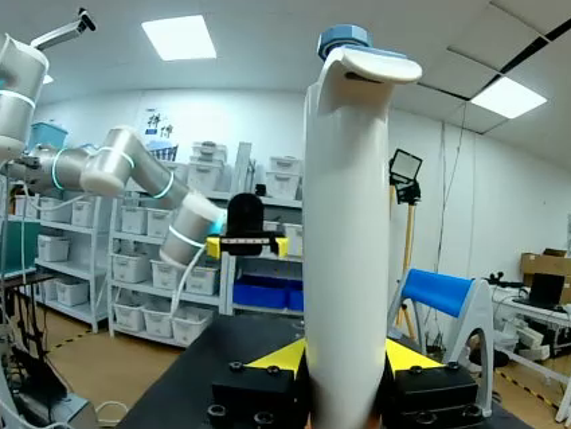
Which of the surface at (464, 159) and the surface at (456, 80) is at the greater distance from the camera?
the surface at (464, 159)
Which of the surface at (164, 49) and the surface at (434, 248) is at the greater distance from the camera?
the surface at (434, 248)
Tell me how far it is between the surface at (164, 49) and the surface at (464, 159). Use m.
3.38 m
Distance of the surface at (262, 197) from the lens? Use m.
2.21 m
